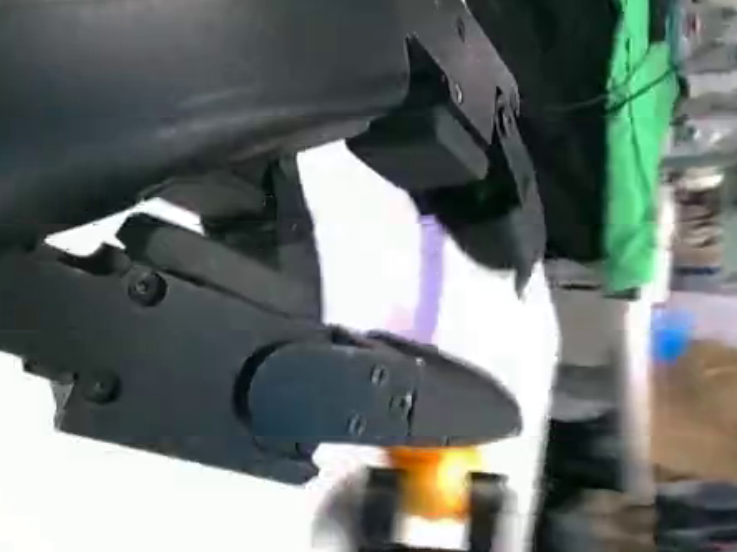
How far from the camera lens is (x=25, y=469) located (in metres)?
0.204

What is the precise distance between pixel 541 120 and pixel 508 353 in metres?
0.400

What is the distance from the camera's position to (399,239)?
1.422 ft

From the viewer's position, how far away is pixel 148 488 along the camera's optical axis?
243 millimetres

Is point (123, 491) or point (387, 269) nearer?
point (123, 491)

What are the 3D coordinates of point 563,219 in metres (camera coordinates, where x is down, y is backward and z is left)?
(-0.085, -0.959, -0.291)

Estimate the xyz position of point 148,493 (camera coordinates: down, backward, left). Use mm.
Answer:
(79, -243, 80)

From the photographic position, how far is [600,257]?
0.980 m

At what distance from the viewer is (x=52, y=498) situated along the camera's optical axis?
0.692 feet

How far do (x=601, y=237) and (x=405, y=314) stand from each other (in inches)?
24.94

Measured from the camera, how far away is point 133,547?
0.235 m

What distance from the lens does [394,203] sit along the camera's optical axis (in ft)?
1.412

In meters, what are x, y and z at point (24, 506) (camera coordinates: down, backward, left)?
(0.070, -0.203, 0.103)

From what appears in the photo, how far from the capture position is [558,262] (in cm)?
100.8

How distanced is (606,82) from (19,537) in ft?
2.673

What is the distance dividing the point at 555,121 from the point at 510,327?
14.91 inches

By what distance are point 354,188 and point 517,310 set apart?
0.322 m

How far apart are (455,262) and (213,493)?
297 millimetres

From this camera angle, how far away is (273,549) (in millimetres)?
302
